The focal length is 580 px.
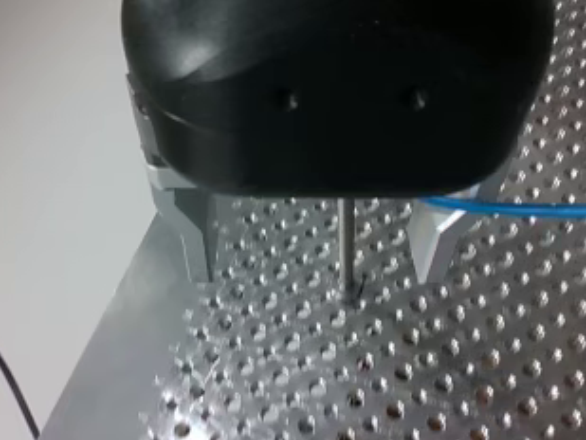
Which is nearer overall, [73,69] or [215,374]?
[215,374]

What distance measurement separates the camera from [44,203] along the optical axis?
4.222 feet

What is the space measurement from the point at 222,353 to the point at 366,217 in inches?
4.70

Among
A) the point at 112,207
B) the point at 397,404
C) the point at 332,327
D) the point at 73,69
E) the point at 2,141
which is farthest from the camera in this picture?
the point at 73,69

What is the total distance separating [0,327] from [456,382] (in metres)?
1.07

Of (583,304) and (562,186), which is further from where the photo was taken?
(562,186)

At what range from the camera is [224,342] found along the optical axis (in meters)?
0.32

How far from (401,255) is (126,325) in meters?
0.16

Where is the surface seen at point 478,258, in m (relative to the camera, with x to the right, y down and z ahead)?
(0.105, 0.022, 0.331)

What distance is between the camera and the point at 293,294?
12.93 inches

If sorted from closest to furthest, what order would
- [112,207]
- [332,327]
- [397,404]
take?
[397,404], [332,327], [112,207]

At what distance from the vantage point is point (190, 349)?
12.38 inches

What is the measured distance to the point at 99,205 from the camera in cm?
127.7

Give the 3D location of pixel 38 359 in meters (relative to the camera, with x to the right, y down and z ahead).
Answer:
(-0.484, 0.266, 1.079)

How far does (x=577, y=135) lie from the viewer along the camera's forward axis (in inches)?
14.75

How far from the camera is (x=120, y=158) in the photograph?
53.36 inches

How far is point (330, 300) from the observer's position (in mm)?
325

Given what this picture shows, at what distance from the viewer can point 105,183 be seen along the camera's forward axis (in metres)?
1.31

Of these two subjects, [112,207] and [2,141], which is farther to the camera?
[2,141]

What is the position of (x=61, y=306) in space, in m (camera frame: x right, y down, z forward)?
(-0.464, 0.173, 1.139)

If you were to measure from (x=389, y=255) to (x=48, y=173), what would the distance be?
3.903 ft

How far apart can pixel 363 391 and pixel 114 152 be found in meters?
1.19

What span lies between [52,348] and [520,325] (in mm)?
994
